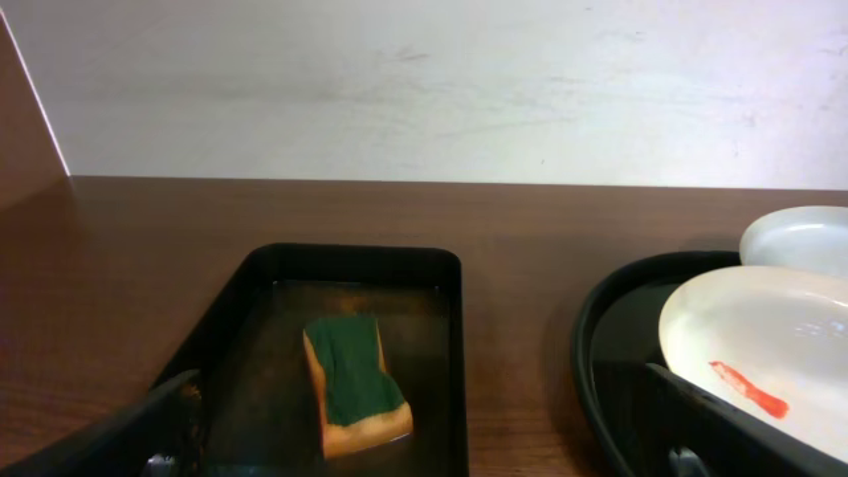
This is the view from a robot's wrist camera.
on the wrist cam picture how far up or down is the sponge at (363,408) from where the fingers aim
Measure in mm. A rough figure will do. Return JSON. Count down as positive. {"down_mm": 135}
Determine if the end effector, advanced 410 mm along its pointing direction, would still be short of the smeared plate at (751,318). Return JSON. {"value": false}
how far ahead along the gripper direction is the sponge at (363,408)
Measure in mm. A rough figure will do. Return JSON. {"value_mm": 118}
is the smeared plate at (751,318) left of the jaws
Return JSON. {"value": false}
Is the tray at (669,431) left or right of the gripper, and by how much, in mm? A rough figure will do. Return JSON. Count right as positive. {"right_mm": 47}
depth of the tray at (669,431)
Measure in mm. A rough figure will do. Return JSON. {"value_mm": 80}
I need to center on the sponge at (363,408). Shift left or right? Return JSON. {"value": "left"}
